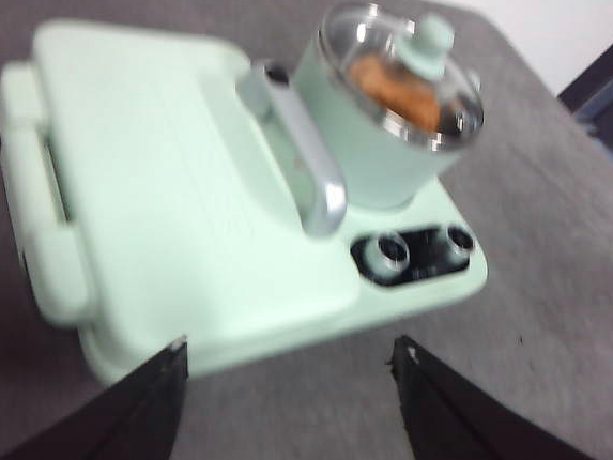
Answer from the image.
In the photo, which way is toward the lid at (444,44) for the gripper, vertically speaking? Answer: Up
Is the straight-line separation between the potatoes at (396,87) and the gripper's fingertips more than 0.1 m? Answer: Yes
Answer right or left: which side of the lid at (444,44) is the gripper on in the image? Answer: Left
